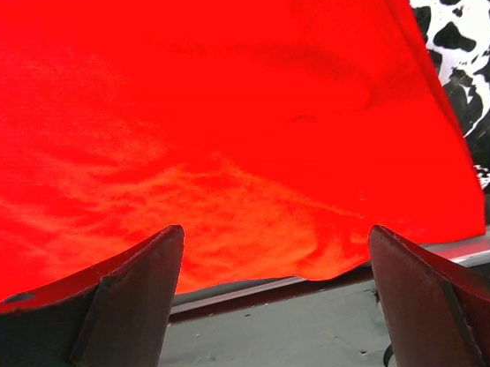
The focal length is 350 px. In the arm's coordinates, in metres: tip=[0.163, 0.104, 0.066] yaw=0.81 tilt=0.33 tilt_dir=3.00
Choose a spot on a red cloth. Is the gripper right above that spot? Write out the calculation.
Red cloth: pixel (268, 115)
Spot straight below the gripper: (296, 164)
Gap right in the image ≈ -0.015 m
Gap up in the image ≈ 0.030 m
Image right, in the arm's axes = (cos(yaw), sin(yaw)) = (cos(0.81), sin(0.81)) = (0.689, 0.724)
Image up, in the arm's axes = (-sin(yaw), cos(yaw)) = (-0.724, 0.689)
Move = gap right * image right + gap up * image up = -0.015 * (0.689, 0.724) + 0.030 * (-0.724, 0.689) = (-0.032, 0.010) m
New position = tip + move = (0.163, 0.104) + (-0.032, 0.010) = (0.131, 0.114) m
Distance to move = sqrt((-0.032)^2 + 0.010^2) = 0.034 m
Lined up (within 0.02 m)? 0.034 >= 0.02, so no
